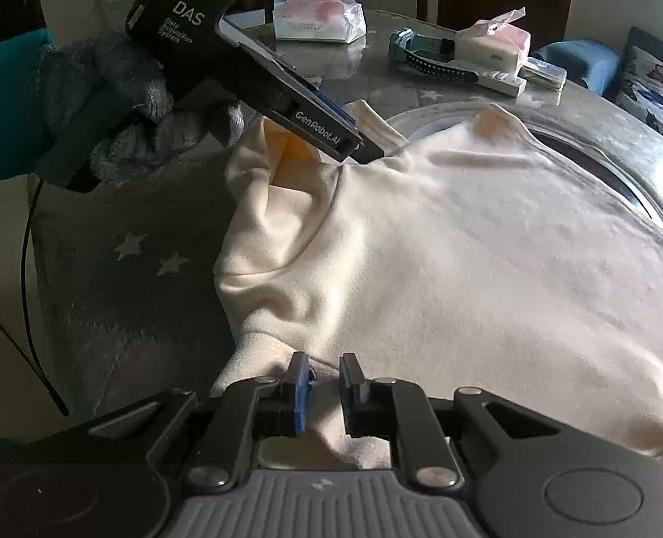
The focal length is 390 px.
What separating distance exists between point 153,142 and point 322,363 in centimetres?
14.6

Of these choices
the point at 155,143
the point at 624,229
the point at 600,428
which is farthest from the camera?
the point at 624,229

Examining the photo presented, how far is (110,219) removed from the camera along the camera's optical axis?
26.1 centimetres

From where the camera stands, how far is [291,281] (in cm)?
19.8

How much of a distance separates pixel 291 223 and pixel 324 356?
86 millimetres

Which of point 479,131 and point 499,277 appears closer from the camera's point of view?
point 499,277

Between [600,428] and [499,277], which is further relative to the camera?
[499,277]

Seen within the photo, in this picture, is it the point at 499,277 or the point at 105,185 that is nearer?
the point at 499,277

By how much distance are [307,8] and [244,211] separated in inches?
17.61

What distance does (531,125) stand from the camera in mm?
355

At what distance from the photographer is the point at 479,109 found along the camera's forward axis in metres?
0.343

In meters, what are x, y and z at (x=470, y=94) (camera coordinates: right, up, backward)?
(0.161, 0.201, -0.394)

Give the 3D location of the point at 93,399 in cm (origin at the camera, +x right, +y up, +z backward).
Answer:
(-12.6, -6.9, -16.8)

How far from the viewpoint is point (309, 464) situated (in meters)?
0.131

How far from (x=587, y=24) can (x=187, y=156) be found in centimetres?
216.3

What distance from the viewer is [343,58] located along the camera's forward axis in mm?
465

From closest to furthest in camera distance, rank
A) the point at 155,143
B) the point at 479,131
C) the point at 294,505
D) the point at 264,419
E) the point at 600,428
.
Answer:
the point at 294,505, the point at 264,419, the point at 600,428, the point at 155,143, the point at 479,131

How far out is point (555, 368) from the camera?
172 mm

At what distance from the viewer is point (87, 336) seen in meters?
0.193

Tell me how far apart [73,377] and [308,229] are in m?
0.164

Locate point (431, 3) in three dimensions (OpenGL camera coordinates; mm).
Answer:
(676, 1758, -2069)

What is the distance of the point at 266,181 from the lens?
0.234 meters

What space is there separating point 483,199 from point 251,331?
193mm
